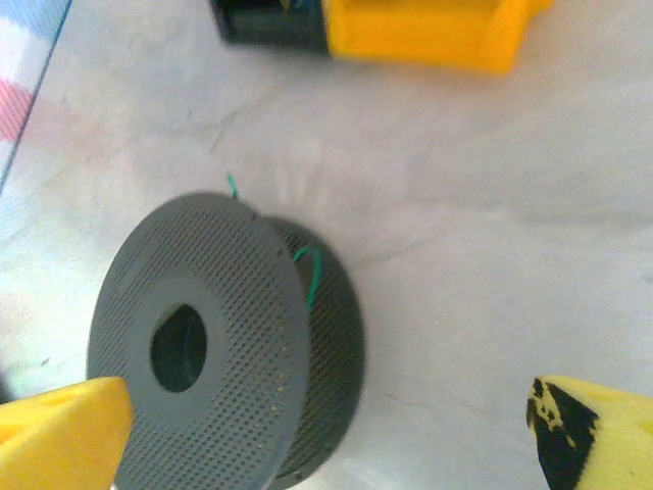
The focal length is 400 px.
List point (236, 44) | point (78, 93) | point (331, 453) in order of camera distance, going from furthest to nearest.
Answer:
point (78, 93)
point (236, 44)
point (331, 453)

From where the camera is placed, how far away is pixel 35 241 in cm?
52.3

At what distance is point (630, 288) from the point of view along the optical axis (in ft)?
0.617

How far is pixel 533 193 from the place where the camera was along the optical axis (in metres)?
0.218

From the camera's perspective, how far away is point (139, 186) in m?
0.419

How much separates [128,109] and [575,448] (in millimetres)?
511

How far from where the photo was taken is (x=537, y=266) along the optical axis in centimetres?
21.1

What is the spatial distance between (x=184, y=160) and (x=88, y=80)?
10.49 inches

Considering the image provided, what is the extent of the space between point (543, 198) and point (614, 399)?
163mm

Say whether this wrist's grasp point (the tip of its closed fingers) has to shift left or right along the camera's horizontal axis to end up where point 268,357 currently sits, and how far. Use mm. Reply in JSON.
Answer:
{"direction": "left", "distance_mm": 29}

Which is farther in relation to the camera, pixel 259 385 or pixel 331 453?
pixel 331 453

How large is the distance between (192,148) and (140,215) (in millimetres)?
91

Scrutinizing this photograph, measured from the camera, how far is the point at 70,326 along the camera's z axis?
0.440 m

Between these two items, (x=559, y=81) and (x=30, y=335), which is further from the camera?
(x=30, y=335)

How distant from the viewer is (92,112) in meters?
0.506

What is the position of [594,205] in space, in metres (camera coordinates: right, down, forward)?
(0.139, -0.021, 0.202)

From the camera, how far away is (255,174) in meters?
0.332

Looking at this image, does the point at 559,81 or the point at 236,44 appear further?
the point at 236,44

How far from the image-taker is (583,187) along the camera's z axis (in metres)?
0.206

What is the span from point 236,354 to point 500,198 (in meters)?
0.172

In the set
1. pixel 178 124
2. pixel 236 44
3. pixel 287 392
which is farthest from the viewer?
pixel 178 124

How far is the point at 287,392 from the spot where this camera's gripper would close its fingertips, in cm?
11.4

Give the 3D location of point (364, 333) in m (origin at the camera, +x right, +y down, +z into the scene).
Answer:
(0.027, 0.055, 0.255)

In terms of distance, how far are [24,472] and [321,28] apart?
27.4cm

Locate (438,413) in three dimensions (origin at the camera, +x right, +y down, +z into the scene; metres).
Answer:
(0.065, 0.094, 0.223)

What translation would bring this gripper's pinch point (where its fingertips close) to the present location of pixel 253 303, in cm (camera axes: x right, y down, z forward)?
(-3.9, -0.3, 12.9)

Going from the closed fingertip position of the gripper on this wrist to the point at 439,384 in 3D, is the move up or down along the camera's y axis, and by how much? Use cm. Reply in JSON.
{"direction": "down", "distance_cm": 4.3}
